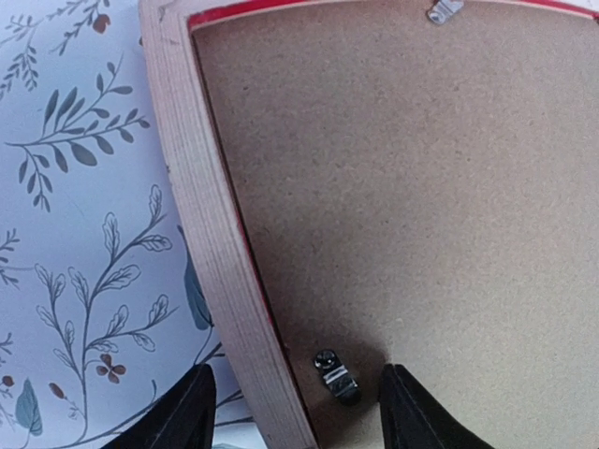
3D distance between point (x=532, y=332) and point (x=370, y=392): 7.8 centimetres
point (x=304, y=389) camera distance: 10.1 centimetres
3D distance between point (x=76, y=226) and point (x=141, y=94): 5.3 centimetres
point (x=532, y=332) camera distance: 10.8 centimetres
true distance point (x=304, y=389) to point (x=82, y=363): 8.5 centimetres
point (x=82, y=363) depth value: 9.5 centimetres
